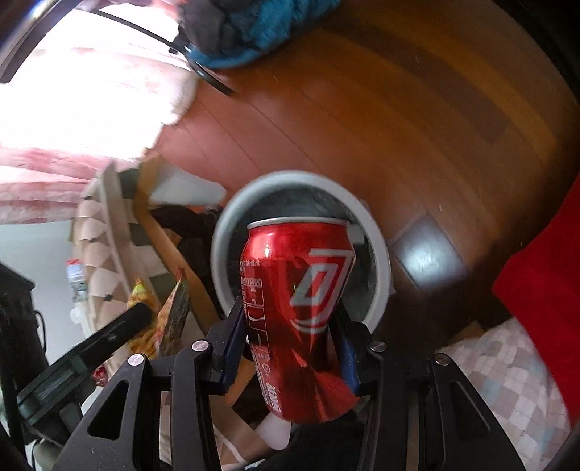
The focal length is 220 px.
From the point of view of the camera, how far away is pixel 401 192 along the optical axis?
0.438m

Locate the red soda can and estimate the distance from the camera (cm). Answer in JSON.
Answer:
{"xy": [293, 311], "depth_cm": 8.9}

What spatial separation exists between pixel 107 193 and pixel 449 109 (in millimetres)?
796

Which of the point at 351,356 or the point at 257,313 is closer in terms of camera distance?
the point at 351,356

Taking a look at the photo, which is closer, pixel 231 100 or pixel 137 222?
pixel 137 222

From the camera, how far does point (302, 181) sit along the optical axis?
25.2 cm

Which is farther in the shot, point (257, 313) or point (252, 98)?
point (252, 98)

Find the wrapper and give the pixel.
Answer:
(159, 319)

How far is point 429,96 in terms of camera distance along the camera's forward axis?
14.54 inches

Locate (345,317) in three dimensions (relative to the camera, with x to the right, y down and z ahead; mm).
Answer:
(27, 33, 98)

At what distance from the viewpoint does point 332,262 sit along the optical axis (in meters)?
0.091

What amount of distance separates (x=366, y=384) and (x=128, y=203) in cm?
52.2

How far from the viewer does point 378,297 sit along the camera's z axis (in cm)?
22.1

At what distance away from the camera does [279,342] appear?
0.091m

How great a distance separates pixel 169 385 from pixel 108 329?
0.239 ft

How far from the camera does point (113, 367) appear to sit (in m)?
0.244

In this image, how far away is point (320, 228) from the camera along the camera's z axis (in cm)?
9.3

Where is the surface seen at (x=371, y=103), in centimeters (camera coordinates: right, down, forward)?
(20.6, -35.4, 44.5)

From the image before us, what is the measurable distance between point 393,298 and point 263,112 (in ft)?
2.048
